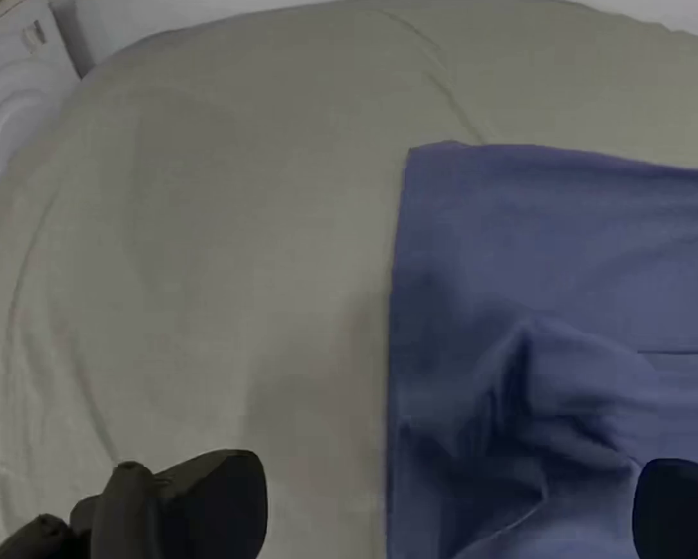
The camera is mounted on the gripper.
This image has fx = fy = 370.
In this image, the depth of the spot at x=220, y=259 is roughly 0.215 meters.
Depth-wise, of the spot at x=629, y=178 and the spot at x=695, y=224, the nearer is the spot at x=695, y=224.
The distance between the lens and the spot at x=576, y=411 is 0.121 meters.
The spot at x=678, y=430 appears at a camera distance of 0.101 meters.
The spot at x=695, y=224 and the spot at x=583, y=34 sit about 0.432 meters from each other.
